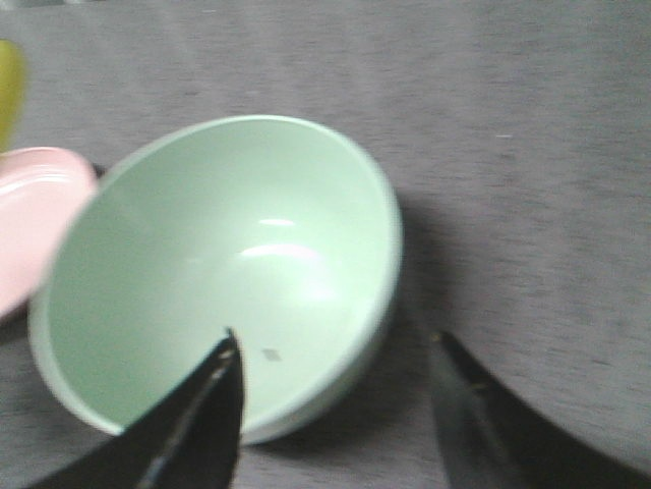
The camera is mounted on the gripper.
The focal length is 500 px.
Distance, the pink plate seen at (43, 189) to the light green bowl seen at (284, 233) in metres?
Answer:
around 0.266m
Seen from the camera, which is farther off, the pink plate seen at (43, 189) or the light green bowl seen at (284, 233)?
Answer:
the pink plate
